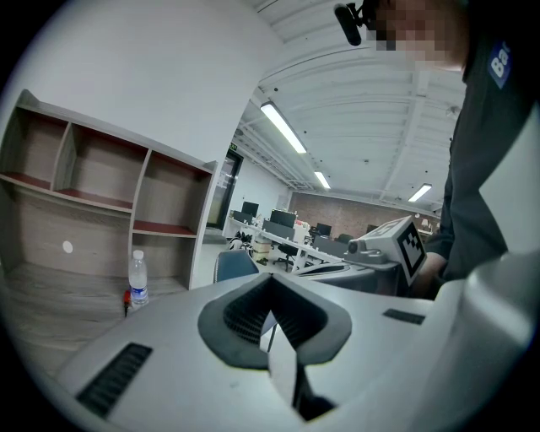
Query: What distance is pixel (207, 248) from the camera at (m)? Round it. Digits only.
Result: 2.8
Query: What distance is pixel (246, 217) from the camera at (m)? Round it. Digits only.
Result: 3.3
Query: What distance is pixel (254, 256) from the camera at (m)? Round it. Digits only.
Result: 3.0
